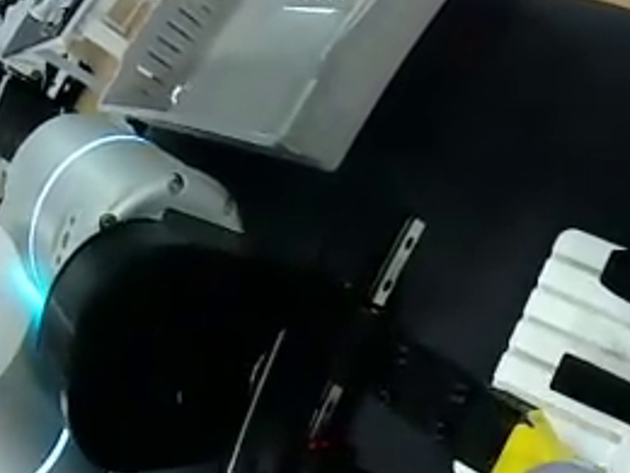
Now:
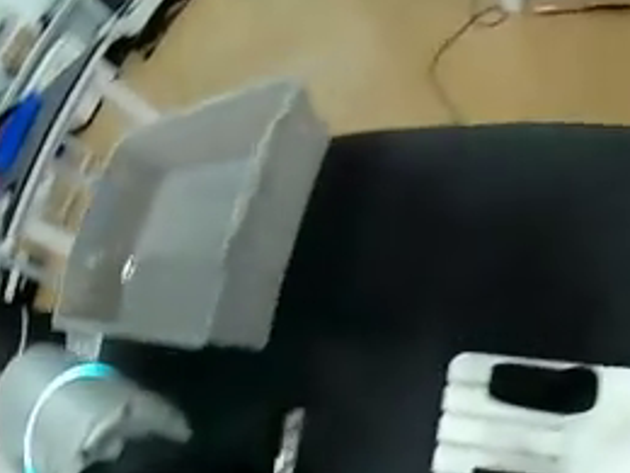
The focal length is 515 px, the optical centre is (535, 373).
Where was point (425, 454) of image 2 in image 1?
[504, 327]
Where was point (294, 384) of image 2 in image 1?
[362, 220]
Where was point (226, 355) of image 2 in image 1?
[292, 165]
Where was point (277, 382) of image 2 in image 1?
[339, 212]
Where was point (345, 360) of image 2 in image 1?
[428, 205]
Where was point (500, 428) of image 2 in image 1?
[596, 320]
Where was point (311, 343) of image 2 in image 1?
[391, 179]
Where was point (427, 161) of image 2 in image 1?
[572, 28]
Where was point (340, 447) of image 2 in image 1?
[397, 299]
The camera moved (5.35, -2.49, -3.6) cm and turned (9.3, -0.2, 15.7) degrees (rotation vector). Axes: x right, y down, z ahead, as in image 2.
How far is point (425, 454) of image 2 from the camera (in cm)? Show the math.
In image 1: (504, 327)
Lens distortion: small
With the camera's turn undone = (504, 327) rotated by (-9.3, 0.2, -15.7) degrees = (506, 420)
Disparity in x = 506 − 425 = 81 px
Pixels from centre = 506 − 535 = -29 px
Depth = (focal length × move right − pixels from centre × move ahead) / disparity = (515 × 5.35 − (-29) × (-3.6)) / 81 = (2755.25 − 104.4) / 81 = 2650.85 / 81 = 32.7 cm
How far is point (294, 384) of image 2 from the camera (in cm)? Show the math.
In image 1: (362, 220)
Lens distortion: too large to triangulate
Depth ≈ 37.4 cm
